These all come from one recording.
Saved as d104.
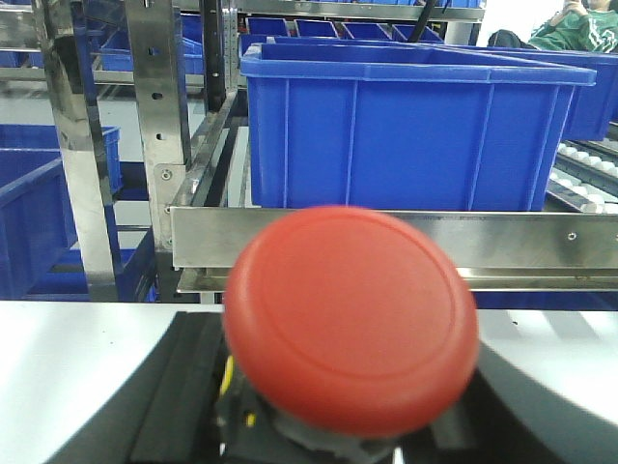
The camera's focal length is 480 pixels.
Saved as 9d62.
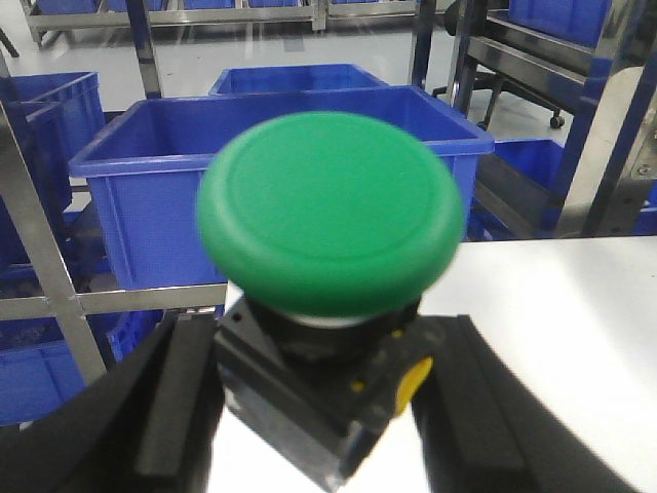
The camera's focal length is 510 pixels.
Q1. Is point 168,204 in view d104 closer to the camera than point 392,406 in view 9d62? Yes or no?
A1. no

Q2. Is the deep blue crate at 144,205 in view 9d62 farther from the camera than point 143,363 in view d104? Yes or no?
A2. yes

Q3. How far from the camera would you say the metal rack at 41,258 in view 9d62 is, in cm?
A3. 60.6

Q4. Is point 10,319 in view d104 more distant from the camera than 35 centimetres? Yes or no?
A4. yes

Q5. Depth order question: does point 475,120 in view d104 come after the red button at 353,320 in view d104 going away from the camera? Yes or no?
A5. yes

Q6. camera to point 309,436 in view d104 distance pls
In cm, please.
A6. 7.7

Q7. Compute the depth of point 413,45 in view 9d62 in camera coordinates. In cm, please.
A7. 121.4

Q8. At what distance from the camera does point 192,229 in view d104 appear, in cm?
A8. 49.8

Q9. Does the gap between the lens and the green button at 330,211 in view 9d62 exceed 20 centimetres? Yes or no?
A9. no

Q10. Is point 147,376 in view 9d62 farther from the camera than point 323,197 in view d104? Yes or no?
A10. no

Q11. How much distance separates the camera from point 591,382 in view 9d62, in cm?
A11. 44.7

